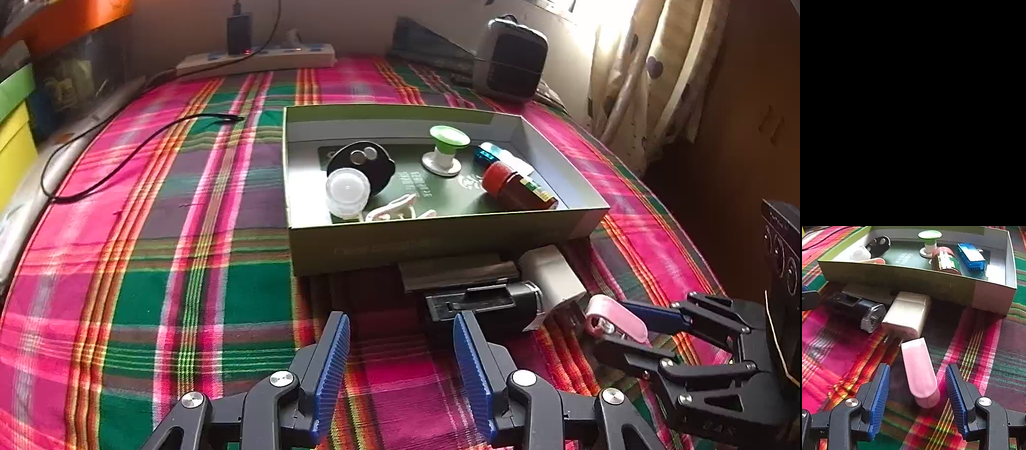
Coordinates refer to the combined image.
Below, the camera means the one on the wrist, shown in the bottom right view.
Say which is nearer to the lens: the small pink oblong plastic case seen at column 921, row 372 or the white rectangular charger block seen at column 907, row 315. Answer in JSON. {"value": "small pink oblong plastic case"}
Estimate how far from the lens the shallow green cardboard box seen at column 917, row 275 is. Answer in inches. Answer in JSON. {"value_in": 6.4}
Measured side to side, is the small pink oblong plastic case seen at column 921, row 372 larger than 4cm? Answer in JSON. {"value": false}
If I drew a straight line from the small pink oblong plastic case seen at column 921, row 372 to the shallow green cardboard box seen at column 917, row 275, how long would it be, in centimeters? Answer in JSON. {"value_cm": 9.3}
